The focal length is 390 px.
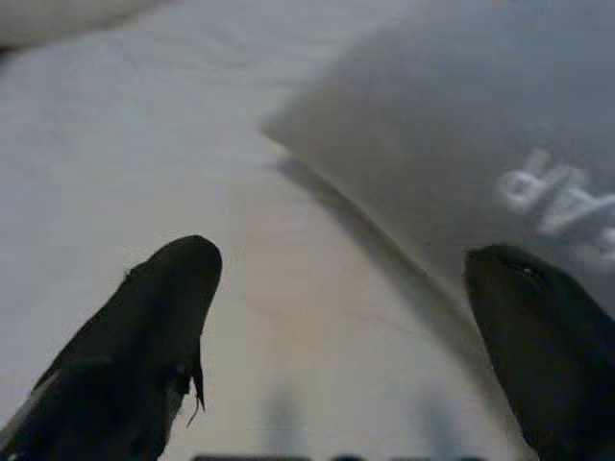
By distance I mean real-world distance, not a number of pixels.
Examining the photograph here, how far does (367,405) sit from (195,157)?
32.5cm

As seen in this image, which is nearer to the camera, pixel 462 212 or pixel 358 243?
pixel 462 212

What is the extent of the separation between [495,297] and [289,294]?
0.702 ft

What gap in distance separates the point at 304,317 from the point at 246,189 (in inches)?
6.32

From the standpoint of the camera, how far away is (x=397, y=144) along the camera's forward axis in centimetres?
22.4

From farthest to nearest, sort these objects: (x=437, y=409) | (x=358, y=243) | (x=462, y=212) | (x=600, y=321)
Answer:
(x=358, y=243)
(x=437, y=409)
(x=462, y=212)
(x=600, y=321)

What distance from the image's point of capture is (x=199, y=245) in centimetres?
9.6

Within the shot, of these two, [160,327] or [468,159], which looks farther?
[468,159]

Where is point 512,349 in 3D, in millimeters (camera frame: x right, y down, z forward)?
(42, 24, 80)

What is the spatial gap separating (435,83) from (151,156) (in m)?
0.358

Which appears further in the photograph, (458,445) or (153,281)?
(458,445)

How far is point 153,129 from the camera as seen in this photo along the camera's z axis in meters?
0.511

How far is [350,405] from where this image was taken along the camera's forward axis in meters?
0.230

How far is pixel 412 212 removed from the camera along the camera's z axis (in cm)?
21.2

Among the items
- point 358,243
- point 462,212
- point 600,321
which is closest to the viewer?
point 600,321

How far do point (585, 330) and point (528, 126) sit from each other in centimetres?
13.1

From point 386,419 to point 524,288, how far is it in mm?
173

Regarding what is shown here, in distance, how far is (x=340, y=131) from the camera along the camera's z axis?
0.895 feet

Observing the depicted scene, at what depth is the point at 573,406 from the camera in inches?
2.51

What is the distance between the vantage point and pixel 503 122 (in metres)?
0.177

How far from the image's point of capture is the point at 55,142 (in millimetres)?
541

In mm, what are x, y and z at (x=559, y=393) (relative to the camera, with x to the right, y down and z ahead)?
(43, 27, 67)

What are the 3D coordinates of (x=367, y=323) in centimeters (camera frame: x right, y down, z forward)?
(3.9, 6.1, 26.4)
